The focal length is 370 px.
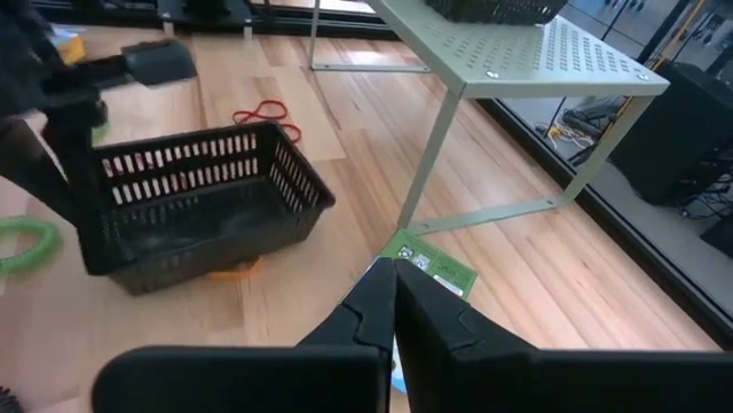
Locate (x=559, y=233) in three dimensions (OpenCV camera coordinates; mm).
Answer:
(209, 25, 392)

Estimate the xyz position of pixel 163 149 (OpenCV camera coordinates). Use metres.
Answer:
(-0.153, -0.046, 0.281)

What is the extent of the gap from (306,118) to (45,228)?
26.9 cm

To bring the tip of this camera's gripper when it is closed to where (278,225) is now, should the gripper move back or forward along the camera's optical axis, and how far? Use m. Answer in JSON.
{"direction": "forward", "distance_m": 0.161}

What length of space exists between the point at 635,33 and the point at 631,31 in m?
0.048

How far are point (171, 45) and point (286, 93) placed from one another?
0.269m

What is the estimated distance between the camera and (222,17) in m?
0.534

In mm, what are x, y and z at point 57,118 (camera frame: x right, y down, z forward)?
(-160, -48, 192)

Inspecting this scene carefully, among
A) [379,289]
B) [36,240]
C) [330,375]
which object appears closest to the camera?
[330,375]

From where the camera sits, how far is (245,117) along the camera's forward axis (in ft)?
1.369

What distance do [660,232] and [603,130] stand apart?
0.883 meters

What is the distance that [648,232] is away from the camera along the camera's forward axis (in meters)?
1.878

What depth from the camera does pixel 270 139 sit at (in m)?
0.328

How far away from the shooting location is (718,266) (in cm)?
179.5

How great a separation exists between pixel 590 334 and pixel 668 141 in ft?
7.373

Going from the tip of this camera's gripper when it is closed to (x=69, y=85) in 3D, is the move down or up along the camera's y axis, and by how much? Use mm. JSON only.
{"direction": "up", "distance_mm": 85}

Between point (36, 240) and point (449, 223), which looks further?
point (449, 223)

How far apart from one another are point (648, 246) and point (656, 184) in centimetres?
213.1

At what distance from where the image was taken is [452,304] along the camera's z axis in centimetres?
7.4

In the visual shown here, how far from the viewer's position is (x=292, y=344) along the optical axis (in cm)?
25.1

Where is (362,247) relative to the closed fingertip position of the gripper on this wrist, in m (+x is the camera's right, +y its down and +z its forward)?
(-0.011, 0.014, 0.214)

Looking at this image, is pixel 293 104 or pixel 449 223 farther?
pixel 293 104

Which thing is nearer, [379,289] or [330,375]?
[330,375]

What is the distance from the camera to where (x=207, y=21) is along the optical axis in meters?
0.522

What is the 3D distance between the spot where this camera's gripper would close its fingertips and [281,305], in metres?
0.183

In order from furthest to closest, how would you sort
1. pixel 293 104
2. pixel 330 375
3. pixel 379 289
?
1. pixel 293 104
2. pixel 379 289
3. pixel 330 375

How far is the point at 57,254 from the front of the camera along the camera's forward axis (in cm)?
26.0
